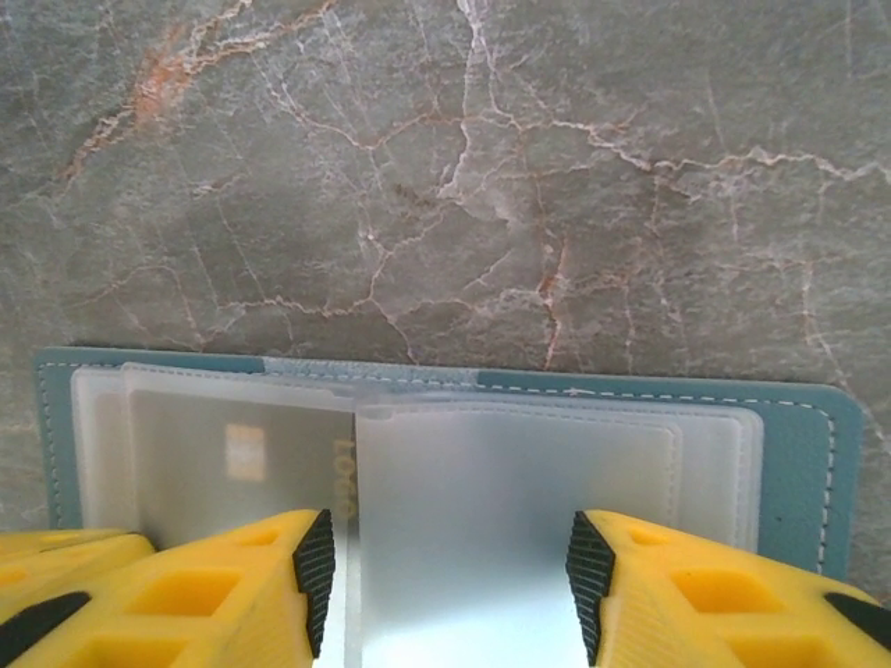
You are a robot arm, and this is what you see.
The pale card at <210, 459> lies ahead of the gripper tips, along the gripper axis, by 0.9 inches.
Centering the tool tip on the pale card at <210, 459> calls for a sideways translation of 2.0 inches to the left.
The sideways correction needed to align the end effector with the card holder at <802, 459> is 2.1 inches to the right.
